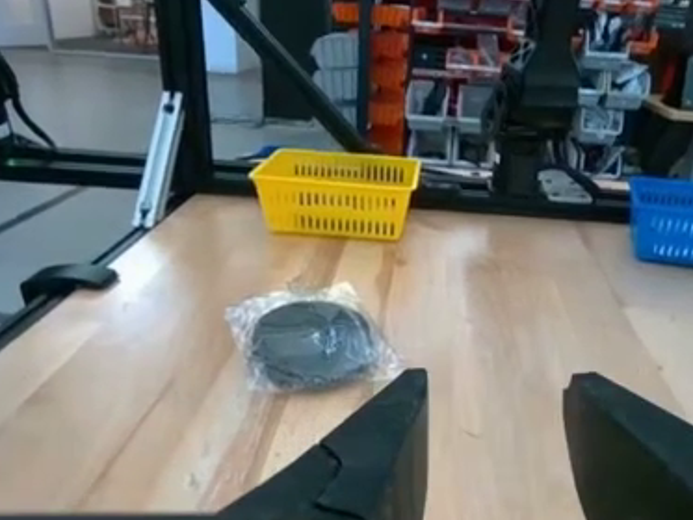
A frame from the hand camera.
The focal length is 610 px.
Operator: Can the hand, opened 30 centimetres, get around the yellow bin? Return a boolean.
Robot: True
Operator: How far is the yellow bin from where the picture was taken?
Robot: The distance from the camera to the yellow bin is 55.9 centimetres.
